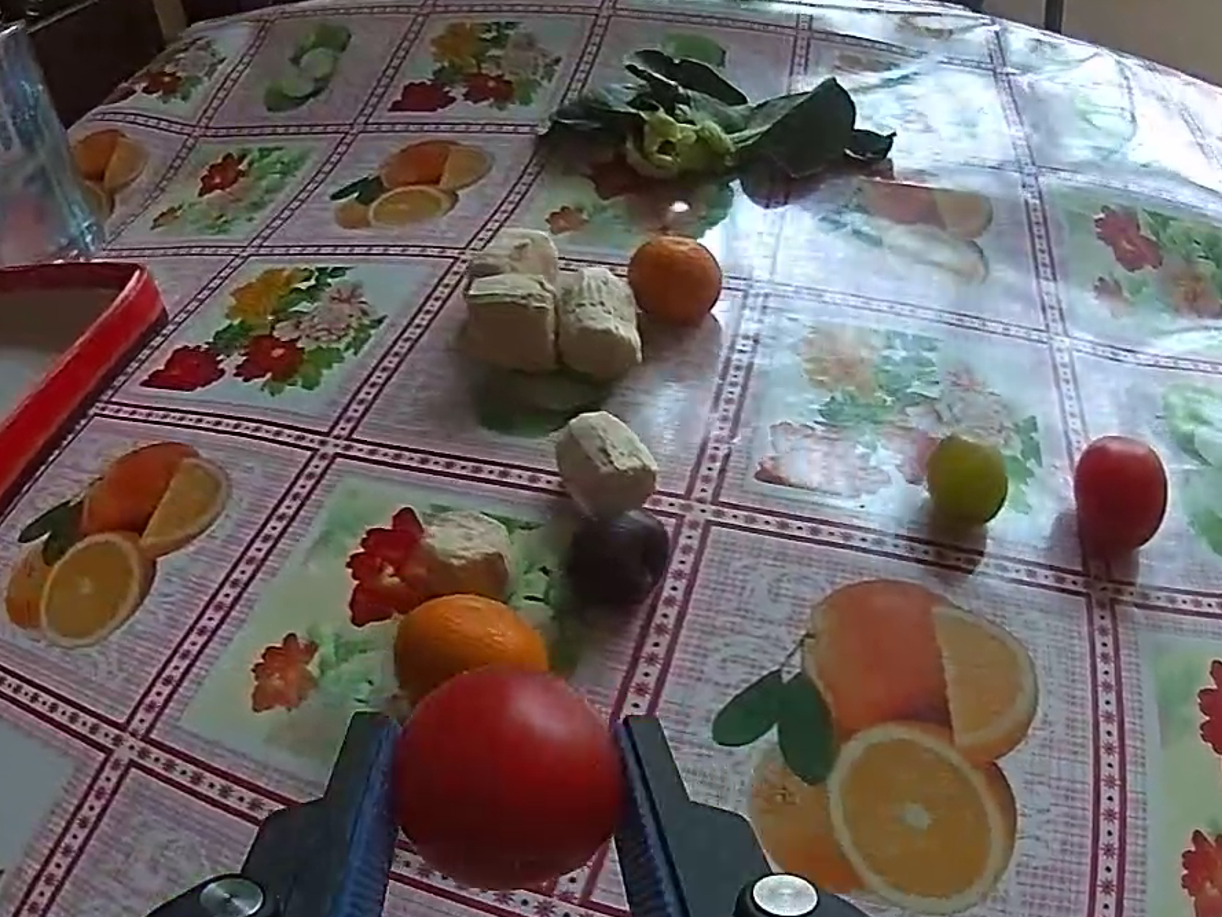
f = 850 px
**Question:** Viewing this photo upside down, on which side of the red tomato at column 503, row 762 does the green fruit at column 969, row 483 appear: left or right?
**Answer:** Left.

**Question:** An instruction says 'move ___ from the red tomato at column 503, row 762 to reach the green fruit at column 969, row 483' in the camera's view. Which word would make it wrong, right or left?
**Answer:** Left.

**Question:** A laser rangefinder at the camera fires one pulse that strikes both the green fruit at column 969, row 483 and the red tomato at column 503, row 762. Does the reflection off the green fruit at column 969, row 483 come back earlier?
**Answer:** No.

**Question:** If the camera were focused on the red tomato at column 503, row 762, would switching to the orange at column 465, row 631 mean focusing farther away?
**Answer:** Yes.

